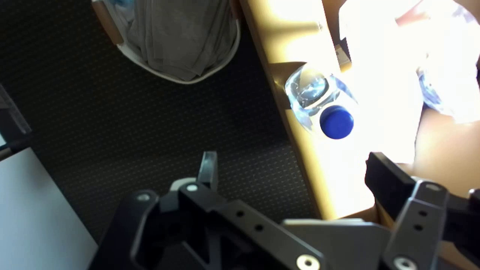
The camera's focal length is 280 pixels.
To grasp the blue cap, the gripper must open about 1.2 inches.
